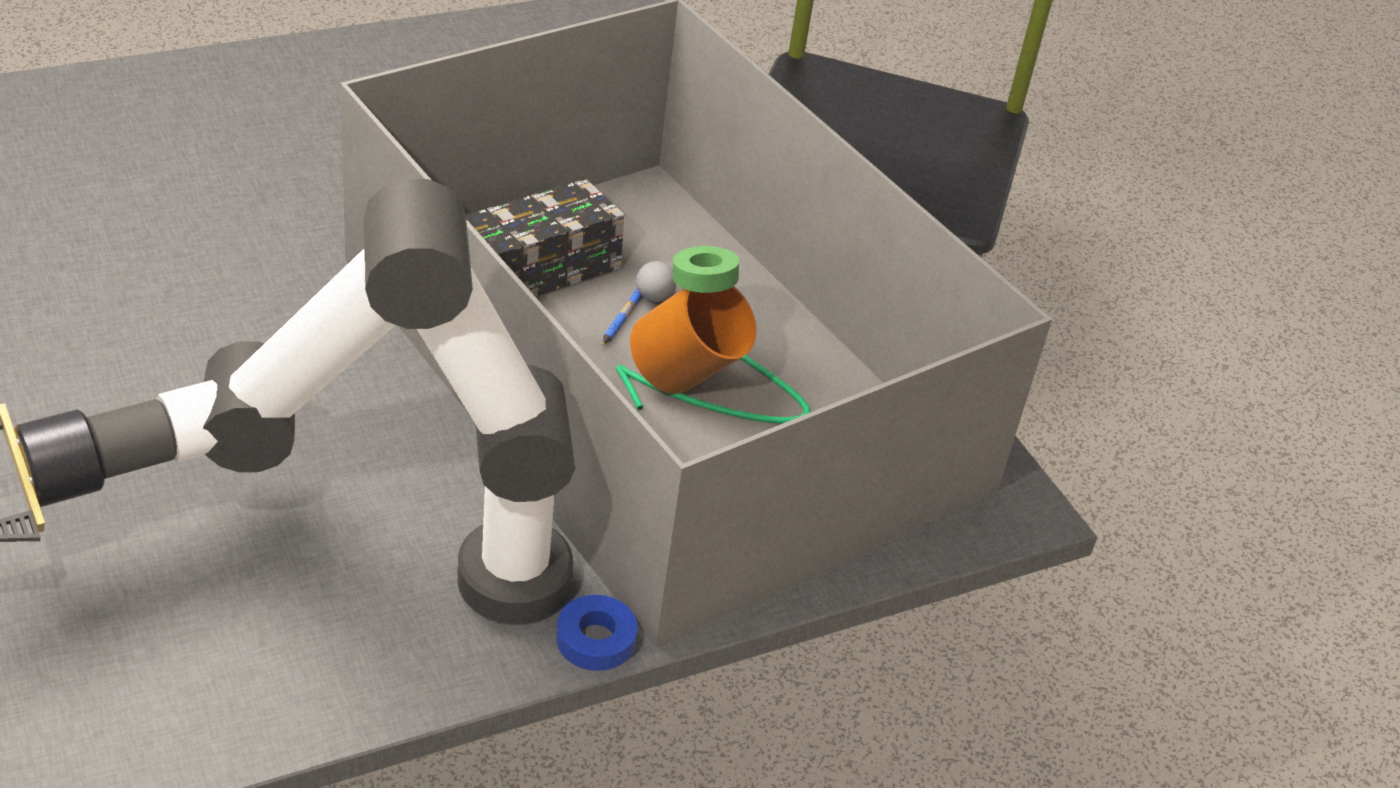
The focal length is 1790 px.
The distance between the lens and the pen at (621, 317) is 1.85 metres.
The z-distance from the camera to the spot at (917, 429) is 1.58 metres.
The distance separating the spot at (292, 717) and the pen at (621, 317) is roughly 0.58 metres.
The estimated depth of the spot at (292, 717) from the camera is 1.45 metres.
